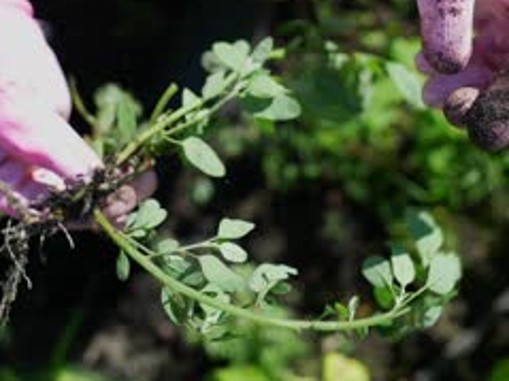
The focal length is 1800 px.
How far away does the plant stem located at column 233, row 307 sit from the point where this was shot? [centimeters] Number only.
118.6
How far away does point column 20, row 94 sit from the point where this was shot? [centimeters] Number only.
130.7
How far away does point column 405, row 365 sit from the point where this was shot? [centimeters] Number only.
178.7
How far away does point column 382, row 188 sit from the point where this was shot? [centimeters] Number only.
184.6
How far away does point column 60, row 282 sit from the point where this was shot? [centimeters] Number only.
183.9
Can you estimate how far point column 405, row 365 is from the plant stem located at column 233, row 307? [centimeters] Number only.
64.2
